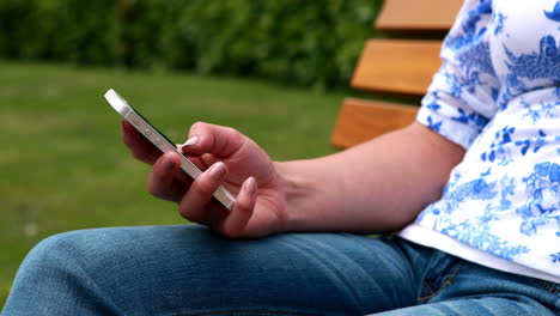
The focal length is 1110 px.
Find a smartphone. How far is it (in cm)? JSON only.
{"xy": [160, 141], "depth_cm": 80.1}
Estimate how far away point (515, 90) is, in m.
0.907
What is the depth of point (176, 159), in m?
0.805
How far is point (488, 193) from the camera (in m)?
0.873
